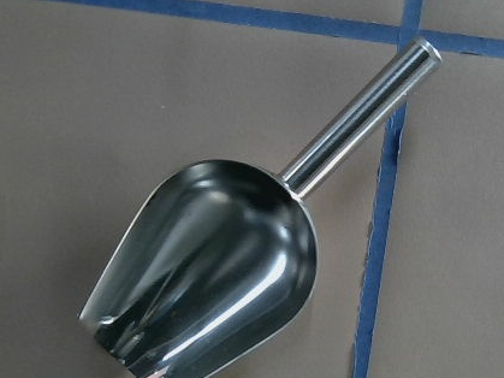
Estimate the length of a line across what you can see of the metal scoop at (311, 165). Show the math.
Real size ≈ 23.8 cm
Opposite edges: (118, 359), (431, 46)
Size in pixels = √((431 − 118)² + (359 − 46)²) = 443 px
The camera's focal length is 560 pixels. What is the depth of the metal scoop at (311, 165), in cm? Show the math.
Depth = focal length × real size / size in pixels = 560 × 23.8 / 443 = 30.1 cm
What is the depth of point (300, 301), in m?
0.29
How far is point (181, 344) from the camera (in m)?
0.31
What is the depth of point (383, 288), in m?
0.33
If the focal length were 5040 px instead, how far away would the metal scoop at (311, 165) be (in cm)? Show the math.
Depth = focal length × real size / size in pixels = 5040 × 23.8 / 443 = 270.8 cm
